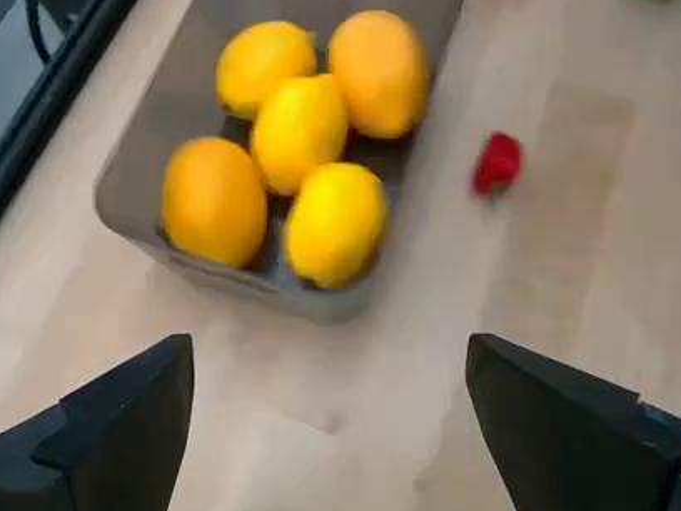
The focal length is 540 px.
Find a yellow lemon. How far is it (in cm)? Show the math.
Position in the image: (336, 221)
Opposite edges: (310, 280), (361, 168)
Size in the image = √((361 − 310)² + (280 − 168)²) = 123 px
Actual size ≈ 6.3 cm
Depth = focal length × actual size / size in the image = 540 × 6.3 / 123 = 27.7 cm
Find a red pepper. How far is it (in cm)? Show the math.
Position in the image: (499, 167)
Opposite edges: (488, 196), (510, 136)
Size in the image = √((510 − 488)² + (196 − 136)²) = 64 px
Actual size ≈ 3.4 cm
Depth = focal length × actual size / size in the image = 540 × 3.4 / 64 = 28.7 cm
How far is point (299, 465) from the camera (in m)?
0.284
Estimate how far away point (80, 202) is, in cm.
35.3
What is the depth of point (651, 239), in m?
0.298
